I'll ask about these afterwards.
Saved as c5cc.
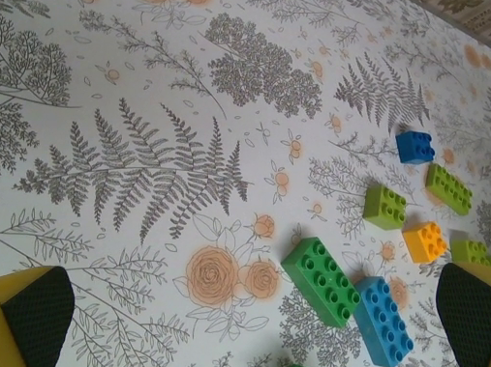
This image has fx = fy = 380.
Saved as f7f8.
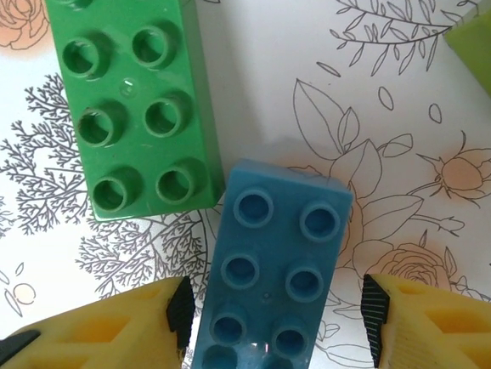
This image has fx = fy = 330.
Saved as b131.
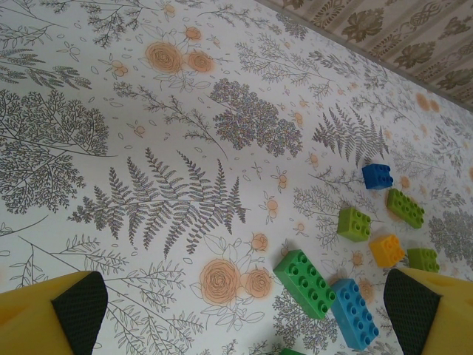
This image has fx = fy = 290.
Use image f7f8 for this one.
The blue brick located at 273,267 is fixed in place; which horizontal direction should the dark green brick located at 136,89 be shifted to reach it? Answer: right
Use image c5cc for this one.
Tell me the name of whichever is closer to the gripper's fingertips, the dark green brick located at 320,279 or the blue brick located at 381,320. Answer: the dark green brick
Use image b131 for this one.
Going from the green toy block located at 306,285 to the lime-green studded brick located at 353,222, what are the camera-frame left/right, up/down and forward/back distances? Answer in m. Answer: right: 0.070 m, up: 0.053 m and forward: 0.057 m
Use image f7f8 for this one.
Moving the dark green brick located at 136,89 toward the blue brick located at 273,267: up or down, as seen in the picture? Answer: down
